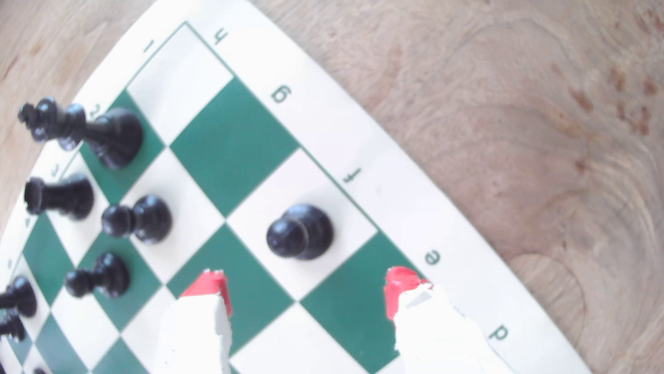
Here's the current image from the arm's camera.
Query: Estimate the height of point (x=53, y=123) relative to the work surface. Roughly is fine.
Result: It's 2 in up.
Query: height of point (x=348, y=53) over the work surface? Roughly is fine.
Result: It's 0 in up.
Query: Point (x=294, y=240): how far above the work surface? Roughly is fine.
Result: Its height is 1 in.
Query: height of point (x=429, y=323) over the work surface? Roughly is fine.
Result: It's 2 in up.
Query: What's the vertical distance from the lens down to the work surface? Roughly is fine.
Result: It's 5 in up.
